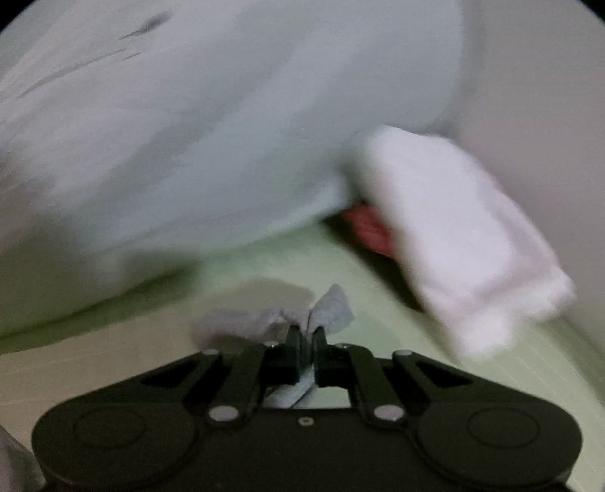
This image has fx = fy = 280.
In terms of distance to the camera, between the pale bedcover seen at (189, 133) and the folded white cloth seen at (461, 242) the larger belongs to the folded white cloth.
In terms of distance to the camera, between the spot at (488, 206) and the spot at (131, 223) the larger belongs to the spot at (488, 206).
In terms of distance to the camera, between the spot at (397, 404) and the spot at (90, 318) the larger belongs to the spot at (90, 318).
In terms of distance to the camera, between the spot at (296, 92) and the spot at (310, 123) the larger belongs to the spot at (310, 123).
The spot at (237, 293) has a depth from the camera of 34.0 centimetres.
The segment joining the folded white cloth seen at (461, 242) and the pale bedcover seen at (189, 133) has a length of 33.4 centimetres.
